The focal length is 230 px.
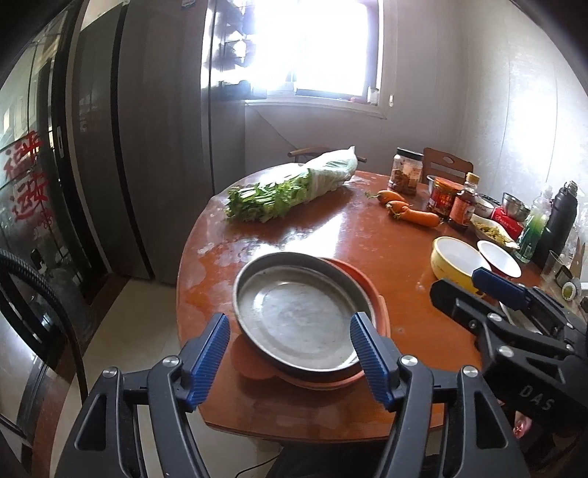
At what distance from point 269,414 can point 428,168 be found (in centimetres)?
147.6

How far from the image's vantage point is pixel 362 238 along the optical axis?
0.387 m

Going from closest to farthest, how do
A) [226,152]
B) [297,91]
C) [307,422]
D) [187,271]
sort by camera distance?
1. [307,422]
2. [187,271]
3. [226,152]
4. [297,91]

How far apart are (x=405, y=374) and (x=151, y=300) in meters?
1.401

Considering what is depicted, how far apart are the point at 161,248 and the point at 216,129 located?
67.7 centimetres

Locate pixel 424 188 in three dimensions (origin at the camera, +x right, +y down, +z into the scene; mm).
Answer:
(510, -265, 729)

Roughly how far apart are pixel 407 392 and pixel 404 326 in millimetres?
201

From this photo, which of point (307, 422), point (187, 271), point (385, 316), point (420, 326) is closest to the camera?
point (307, 422)

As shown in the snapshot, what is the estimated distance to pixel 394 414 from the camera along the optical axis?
5.94 inches

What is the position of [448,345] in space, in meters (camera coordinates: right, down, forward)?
(0.189, 0.106, 0.208)

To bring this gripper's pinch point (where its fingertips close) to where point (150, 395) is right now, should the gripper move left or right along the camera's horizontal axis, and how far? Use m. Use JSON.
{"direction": "left", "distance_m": 0.047}

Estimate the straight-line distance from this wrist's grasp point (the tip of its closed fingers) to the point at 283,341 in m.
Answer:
0.066

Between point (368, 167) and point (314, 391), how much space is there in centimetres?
151.1

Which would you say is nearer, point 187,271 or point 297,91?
point 187,271

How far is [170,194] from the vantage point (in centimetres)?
88.1

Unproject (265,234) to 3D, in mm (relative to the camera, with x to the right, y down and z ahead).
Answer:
(-43, -38, 373)

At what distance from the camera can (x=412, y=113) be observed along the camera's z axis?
112.7 cm

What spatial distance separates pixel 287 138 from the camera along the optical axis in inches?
51.81

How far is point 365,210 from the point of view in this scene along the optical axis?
48.9 cm

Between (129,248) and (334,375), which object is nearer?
(334,375)

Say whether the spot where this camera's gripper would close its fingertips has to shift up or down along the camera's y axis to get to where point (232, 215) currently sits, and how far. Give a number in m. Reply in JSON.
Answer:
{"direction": "up", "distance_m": 0.114}

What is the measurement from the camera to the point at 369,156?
1.355 meters

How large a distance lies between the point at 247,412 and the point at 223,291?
0.149m

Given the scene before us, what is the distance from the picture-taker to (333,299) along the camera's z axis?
24.0 cm

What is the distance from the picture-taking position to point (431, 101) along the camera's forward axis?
1.041 m

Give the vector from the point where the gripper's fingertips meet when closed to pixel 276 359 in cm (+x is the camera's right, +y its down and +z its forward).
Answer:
(-1.0, 3.7, 1.7)

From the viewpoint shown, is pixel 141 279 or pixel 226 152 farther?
pixel 141 279
